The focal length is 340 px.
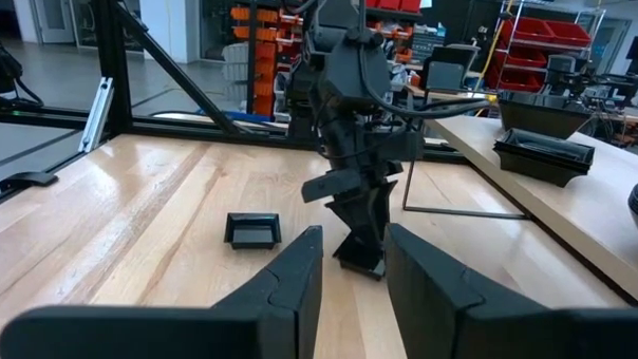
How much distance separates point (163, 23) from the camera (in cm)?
397.6

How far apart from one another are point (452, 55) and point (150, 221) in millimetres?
2398

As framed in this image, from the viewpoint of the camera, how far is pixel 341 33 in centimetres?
37.4

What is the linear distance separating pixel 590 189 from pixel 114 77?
76.1 cm

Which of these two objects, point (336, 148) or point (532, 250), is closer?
point (336, 148)

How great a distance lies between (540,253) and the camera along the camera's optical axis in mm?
476

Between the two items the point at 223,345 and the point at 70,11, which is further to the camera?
the point at 70,11

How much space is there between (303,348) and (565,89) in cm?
412.5

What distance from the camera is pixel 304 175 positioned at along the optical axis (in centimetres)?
62.6

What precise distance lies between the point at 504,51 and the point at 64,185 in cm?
388.0

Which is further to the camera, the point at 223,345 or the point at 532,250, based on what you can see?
the point at 532,250

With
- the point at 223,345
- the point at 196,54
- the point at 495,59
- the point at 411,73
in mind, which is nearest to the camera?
the point at 223,345

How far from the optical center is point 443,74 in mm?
2334

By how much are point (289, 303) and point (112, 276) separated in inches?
13.92

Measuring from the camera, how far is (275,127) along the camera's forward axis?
0.80 metres

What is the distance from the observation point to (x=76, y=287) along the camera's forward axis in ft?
1.06

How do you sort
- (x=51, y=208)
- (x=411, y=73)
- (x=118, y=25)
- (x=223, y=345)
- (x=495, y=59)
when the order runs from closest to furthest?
(x=223, y=345)
(x=51, y=208)
(x=118, y=25)
(x=411, y=73)
(x=495, y=59)

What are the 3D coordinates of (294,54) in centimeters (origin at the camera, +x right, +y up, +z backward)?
(-16.7, 83.5, -230.6)

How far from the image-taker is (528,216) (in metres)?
0.57

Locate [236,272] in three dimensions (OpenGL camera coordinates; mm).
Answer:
(-89, -100, -368)

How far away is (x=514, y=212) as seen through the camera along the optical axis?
0.59m

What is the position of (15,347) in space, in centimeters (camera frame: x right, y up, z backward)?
(-3.4, -1.9, -3.8)

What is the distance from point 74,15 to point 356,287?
5816 millimetres
